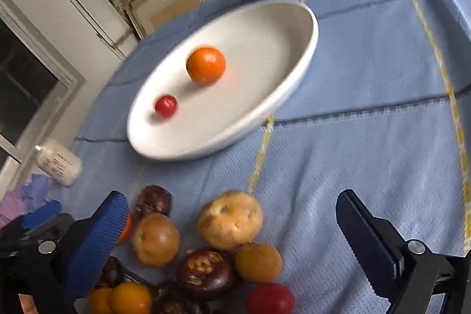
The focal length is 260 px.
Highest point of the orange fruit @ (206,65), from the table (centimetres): 5.0
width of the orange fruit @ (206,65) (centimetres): 4.7
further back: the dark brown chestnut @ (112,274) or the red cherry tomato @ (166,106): red cherry tomato
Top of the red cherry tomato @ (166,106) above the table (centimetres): 3.3
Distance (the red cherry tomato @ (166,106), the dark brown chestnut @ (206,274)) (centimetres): 21.0
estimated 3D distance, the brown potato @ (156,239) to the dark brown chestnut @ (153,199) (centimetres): 4.9
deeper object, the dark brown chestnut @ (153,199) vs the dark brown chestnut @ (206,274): dark brown chestnut @ (153,199)
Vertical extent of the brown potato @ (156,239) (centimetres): 3.2
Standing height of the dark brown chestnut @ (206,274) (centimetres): 3.0
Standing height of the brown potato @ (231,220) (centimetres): 3.0
